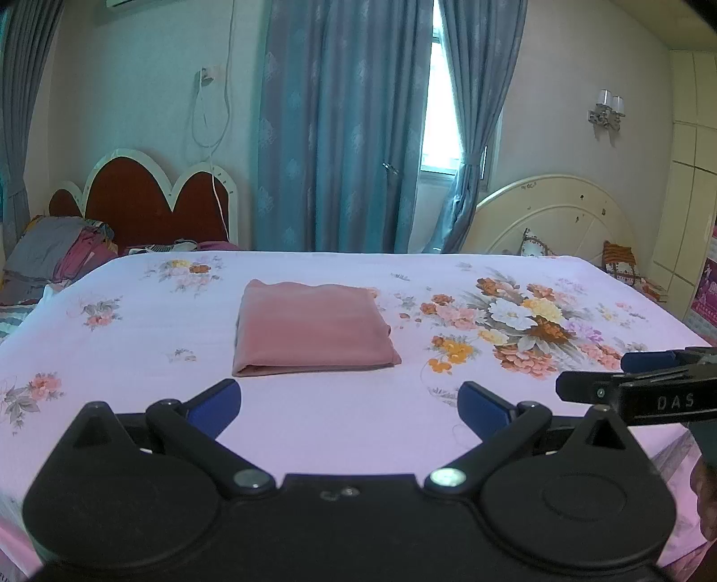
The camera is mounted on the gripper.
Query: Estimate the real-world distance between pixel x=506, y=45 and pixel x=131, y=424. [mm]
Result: About 2235 millimeters apart.
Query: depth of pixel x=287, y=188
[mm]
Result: The depth is 1680 millimeters.
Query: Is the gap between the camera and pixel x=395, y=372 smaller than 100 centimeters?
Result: Yes.
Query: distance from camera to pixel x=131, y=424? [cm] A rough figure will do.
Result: 8 centimeters, roughly.
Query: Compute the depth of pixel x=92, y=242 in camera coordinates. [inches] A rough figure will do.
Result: Pixel x=92, y=242 sits about 55 inches away.
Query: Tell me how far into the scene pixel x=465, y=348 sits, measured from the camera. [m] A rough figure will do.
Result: Depth: 0.58 meters.
